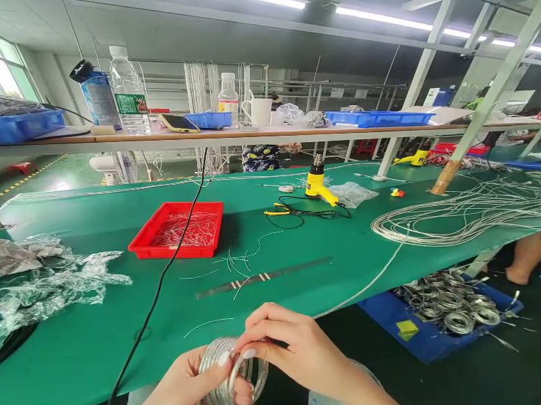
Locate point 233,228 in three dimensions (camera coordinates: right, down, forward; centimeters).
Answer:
(-14.1, 12.7, 84.0)

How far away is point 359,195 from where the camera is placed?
1.226 metres

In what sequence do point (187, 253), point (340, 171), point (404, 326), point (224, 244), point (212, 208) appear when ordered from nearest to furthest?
point (187, 253) < point (224, 244) < point (212, 208) < point (404, 326) < point (340, 171)

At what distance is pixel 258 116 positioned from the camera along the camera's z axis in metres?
0.854

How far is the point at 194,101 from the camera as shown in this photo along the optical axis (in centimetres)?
221.4

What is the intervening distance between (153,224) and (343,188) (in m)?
0.991

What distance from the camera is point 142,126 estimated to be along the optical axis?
50.2 cm

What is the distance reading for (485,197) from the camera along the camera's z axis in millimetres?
1330

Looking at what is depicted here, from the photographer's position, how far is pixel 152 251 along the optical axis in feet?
2.088

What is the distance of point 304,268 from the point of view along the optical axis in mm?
662

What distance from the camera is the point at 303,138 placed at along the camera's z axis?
165.9 cm

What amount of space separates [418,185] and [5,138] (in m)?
1.754

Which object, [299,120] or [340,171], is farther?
[340,171]

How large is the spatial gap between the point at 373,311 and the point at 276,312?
1.262 m

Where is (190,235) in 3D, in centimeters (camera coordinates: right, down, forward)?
(-28.6, 15.2, 78.4)

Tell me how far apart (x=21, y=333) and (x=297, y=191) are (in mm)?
1143

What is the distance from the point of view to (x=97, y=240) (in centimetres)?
101.6

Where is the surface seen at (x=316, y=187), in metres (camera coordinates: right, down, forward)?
(0.219, -0.100, 1.147)

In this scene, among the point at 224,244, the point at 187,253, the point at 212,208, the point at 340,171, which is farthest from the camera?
the point at 340,171

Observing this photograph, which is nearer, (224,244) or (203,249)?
(203,249)

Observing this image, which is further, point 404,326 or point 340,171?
point 340,171

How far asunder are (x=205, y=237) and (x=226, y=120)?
50.2cm

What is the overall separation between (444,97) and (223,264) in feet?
15.914
